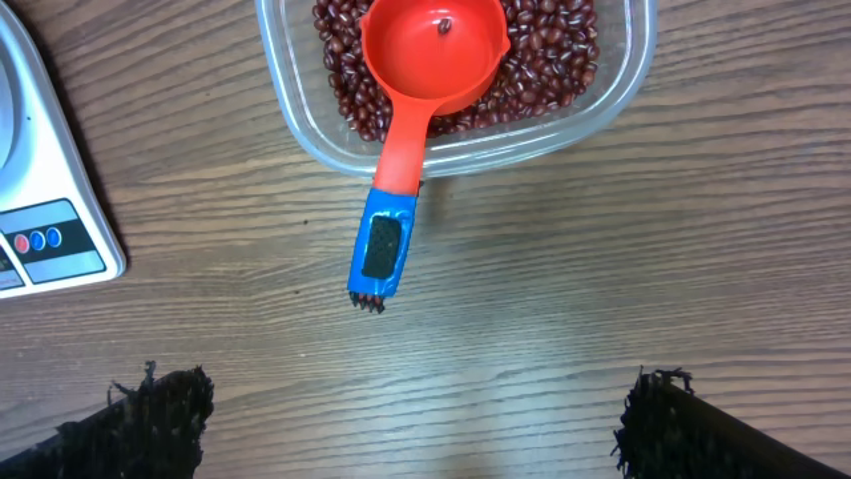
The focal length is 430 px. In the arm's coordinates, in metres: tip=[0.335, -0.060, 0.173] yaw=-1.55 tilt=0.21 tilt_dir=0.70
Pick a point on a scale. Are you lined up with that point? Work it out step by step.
Scale: pixel (60, 252)
Spot straight below the gripper: (462, 217)
Error right in the image ≈ -0.281 m
Error up in the image ≈ -0.031 m
Image right, in the arm's axes = (cos(yaw), sin(yaw)) = (cos(-1.55), sin(-1.55)) = (0.021, -1.000)
Image up, in the arm's axes = (-sin(yaw), cos(yaw)) = (1.000, 0.021)
Move = error right × image right + error up × image up = -0.281 × (0.021, -1.000) + (-0.031) × (1.000, 0.021) = (-0.037, 0.280) m
New position = tip + move = (0.335, -0.060) + (-0.037, 0.280) = (0.298, 0.220) m
Length of the move = √((-0.037)² + 0.280²) = 0.282 m
Lined up (within 0.02 m)? 0.282 ≥ 0.02, so no
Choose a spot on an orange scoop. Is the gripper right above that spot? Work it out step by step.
Orange scoop: pixel (435, 44)
Spot straight below the gripper: (462, 217)
Error right in the image ≈ -0.013 m
Error up in the image ≈ 0.093 m
Image right, in the arm's axes = (cos(yaw), sin(yaw)) = (cos(-1.55), sin(-1.55)) = (0.021, -1.000)
Image up, in the arm's axes = (-sin(yaw), cos(yaw)) = (1.000, 0.021)
Move = error right × image right + error up × image up = -0.013 × (0.021, -1.000) + 0.093 × (1.000, 0.021) = (0.093, 0.015) m
New position = tip + move = (0.335, -0.060) + (0.093, 0.015) = (0.428, -0.045) m
Length of the move = √(0.093² + 0.015²) = 0.094 m
Lined up (within 0.02 m)? 0.094 ≥ 0.02, so no
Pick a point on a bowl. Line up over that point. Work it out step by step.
Bowl: pixel (468, 152)
Spot straight below the gripper: (462, 217)
Error right in the image ≈ 0.005 m
Error up in the image ≈ 0.045 m
Image right, in the arm's axes = (cos(yaw), sin(yaw)) = (cos(-1.55), sin(-1.55)) = (0.021, -1.000)
Image up, in the arm's axes = (-sin(yaw), cos(yaw)) = (1.000, 0.021)
Move = error right × image right + error up × image up = 0.005 × (0.021, -1.000) + 0.045 × (1.000, 0.021) = (0.045, -0.004) m
New position = tip + move = (0.335, -0.060) + (0.045, -0.004) = (0.380, -0.064) m
Length of the move = √(0.045² + (-0.004)²) = 0.045 m
Already lined up (within 0.02 m)? 0.045 ≥ 0.02, so no
